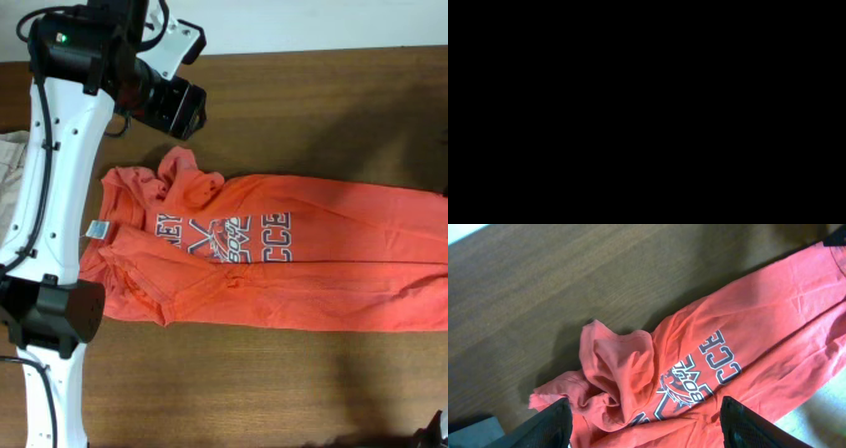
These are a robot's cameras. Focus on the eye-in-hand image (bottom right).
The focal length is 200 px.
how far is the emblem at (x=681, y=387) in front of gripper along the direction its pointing 20.5 centimetres
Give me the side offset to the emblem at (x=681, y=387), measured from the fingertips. right by 5.9 centimetres
